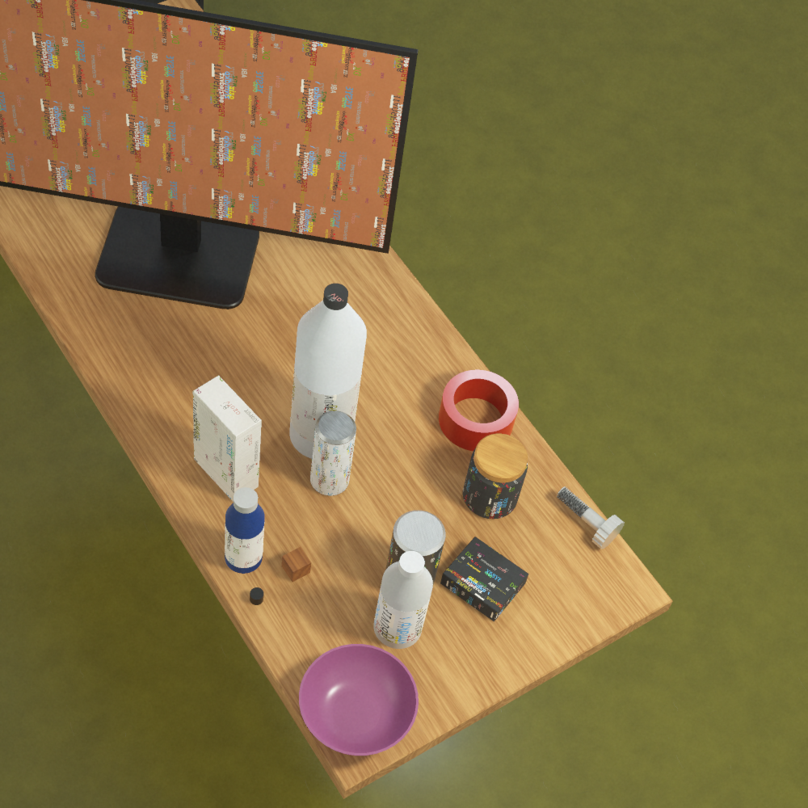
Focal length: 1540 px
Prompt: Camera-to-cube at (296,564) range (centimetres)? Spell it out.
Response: One hundred ninety-eight centimetres

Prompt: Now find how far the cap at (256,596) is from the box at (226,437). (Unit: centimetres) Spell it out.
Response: Twenty-one centimetres

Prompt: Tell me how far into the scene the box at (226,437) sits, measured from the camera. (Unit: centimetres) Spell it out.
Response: One hundred ninety-five centimetres

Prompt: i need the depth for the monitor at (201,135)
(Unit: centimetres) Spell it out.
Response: Two hundred seven centimetres

